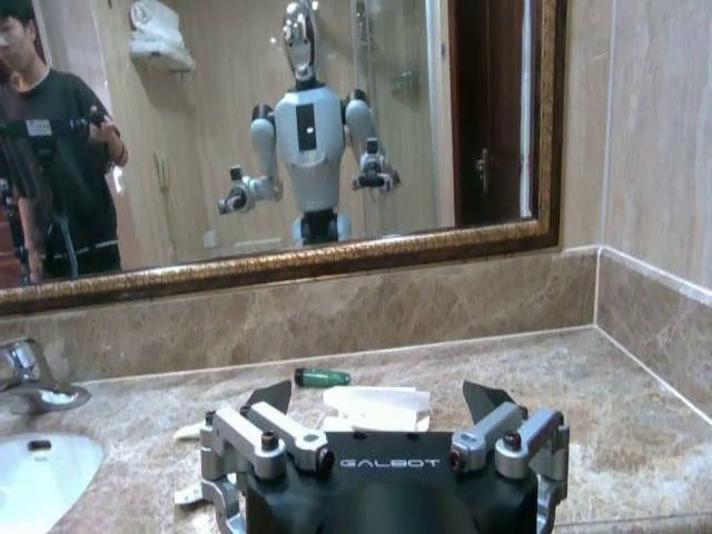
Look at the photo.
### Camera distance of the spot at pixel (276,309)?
about 0.744 meters

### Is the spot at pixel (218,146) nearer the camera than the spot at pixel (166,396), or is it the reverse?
the spot at pixel (166,396)

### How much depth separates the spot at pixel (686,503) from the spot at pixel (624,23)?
about 0.203 meters

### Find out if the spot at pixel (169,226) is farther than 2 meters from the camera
yes

